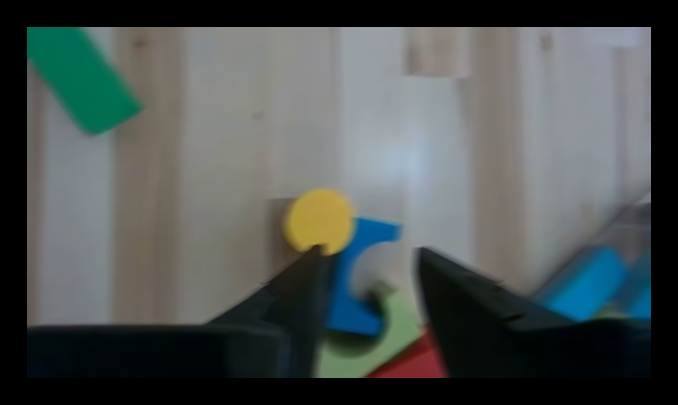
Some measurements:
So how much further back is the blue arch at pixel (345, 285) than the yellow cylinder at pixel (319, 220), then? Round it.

3 cm

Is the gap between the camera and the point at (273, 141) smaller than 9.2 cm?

nope

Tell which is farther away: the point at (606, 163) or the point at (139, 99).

the point at (606, 163)

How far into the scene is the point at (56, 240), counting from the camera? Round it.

18 cm

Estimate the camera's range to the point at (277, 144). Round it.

19 cm

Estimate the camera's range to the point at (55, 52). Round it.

17 cm

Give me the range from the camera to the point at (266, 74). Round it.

19 cm

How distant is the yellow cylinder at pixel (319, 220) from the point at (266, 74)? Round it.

11 cm

